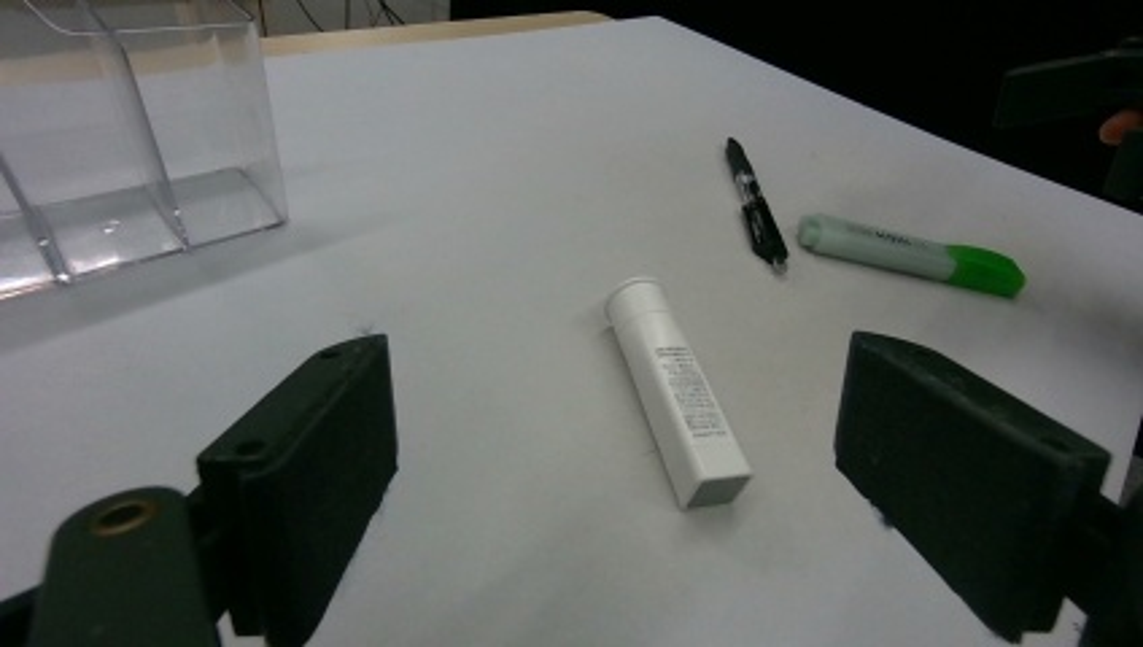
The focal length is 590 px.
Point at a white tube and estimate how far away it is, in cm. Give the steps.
Position in the image: (675, 389)
Edges: (643, 405), (708, 381)
Apparent span = √((708 − 643)² + (405 − 381)²) = 69 px
Actual span ≈ 2.4 cm
Distance from the camera = focal length × actual span ÷ apparent span = 590 × 2.4 ÷ 69 = 20.5 cm
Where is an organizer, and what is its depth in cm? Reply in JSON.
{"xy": [122, 133], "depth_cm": 20.1}
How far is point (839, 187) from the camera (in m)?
0.395
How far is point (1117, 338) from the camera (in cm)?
31.1
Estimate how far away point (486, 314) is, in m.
0.240
